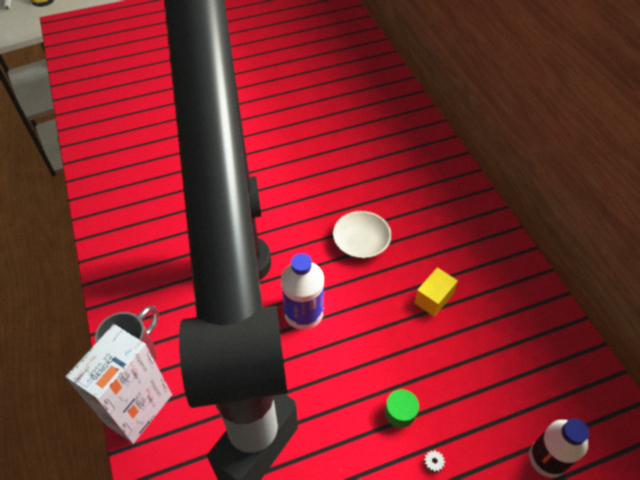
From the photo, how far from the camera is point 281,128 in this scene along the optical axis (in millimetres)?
1245

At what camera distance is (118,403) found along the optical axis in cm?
77.0

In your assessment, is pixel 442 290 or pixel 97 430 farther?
pixel 97 430

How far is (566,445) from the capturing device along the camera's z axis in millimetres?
759

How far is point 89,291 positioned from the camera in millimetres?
1011

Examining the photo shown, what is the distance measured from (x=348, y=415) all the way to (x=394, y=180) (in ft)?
1.562

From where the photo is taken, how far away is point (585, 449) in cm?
76.7

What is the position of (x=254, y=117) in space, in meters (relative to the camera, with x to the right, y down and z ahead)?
(-0.139, -0.259, 1.265)

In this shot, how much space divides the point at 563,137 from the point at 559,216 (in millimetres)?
150

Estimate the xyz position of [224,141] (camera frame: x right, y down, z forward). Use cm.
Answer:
(-7.2, -7.4, 44.8)

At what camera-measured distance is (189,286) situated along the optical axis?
101.6cm

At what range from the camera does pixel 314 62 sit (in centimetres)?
137.4

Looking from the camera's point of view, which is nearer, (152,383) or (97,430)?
(152,383)

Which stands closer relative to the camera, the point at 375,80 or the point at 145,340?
the point at 145,340

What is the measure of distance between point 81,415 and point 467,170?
117.2 cm

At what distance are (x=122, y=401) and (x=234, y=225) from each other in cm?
45.3

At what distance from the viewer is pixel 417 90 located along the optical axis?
131.6cm
